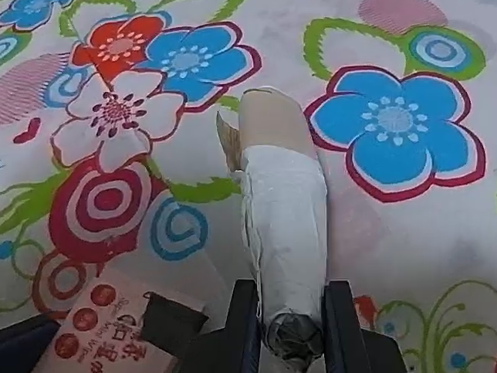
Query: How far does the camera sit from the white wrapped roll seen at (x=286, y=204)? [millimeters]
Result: About 129 millimeters from the camera.
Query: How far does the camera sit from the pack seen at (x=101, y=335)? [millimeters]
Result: The depth is 135 millimeters.
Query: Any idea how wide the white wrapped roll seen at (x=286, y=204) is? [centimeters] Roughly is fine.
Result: Maybe 2 centimeters.
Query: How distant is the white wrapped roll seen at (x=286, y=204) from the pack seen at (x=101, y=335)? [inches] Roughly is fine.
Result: approx 3 inches
